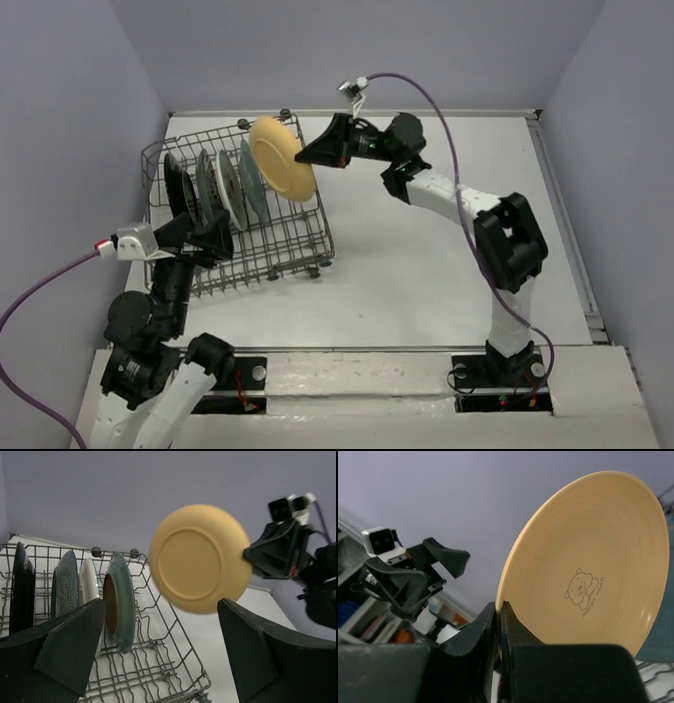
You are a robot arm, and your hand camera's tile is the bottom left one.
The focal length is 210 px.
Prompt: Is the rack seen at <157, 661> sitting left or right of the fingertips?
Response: For the rack seen at <157, 661>, it's left.

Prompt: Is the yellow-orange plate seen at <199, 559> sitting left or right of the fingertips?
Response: For the yellow-orange plate seen at <199, 559>, it's right.

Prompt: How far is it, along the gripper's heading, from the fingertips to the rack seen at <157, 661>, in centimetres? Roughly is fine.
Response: The rack seen at <157, 661> is 8 centimetres ahead.

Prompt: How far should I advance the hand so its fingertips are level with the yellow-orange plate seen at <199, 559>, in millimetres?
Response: Something like 149 millimetres.

